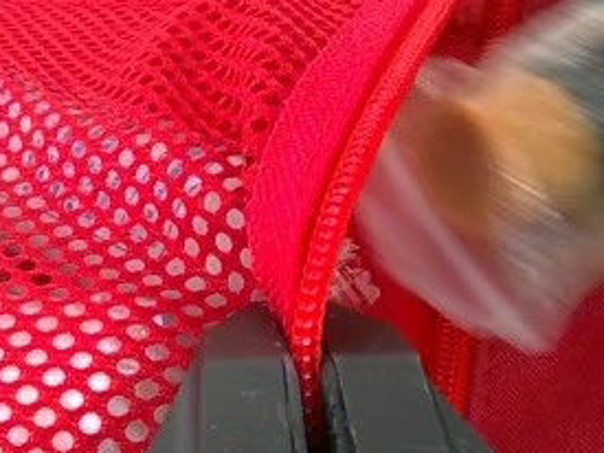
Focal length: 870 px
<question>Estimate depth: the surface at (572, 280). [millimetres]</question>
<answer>117 millimetres</answer>
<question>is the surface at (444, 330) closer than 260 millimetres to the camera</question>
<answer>yes</answer>
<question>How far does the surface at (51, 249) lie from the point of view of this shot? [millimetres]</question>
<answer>121 millimetres</answer>
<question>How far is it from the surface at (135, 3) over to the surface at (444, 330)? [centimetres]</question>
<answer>8.7 centimetres</answer>
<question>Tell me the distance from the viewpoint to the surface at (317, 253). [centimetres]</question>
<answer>9.0 centimetres</answer>
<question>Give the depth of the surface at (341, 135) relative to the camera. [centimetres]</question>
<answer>10.2 centimetres</answer>
